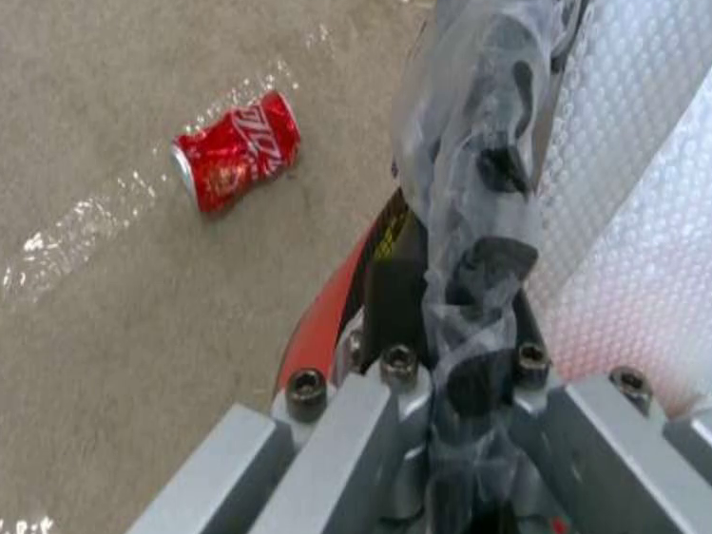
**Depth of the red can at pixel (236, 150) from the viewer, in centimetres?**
Its depth is about 48.8 cm.

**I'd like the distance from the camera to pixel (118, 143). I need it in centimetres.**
I'd estimate 49.9 cm.

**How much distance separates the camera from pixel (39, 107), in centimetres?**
49.3 cm or so.

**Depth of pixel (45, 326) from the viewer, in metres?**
Maybe 0.438 m.

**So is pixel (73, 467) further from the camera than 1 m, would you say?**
Nope

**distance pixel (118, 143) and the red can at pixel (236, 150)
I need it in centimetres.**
About 12.5 cm apart.

